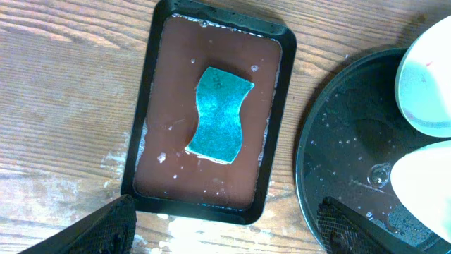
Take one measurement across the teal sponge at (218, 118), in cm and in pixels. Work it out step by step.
Real span ≈ 12.1 cm
Edge pixels: (210, 160), (228, 73)
Span in the image = √((228 - 210)² + (160 - 73)²) = 89 px
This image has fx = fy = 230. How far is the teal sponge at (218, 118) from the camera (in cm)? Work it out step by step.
Depth = focal length · real span / span in the image = 230 · 12.1 / 89 = 31.3 cm
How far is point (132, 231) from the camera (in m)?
0.096
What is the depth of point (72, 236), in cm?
6.1
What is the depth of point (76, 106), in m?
0.305
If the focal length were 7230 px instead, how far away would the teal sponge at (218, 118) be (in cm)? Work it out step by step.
Depth = focal length · real span / span in the image = 7230 · 12.1 / 89 = 983.0 cm
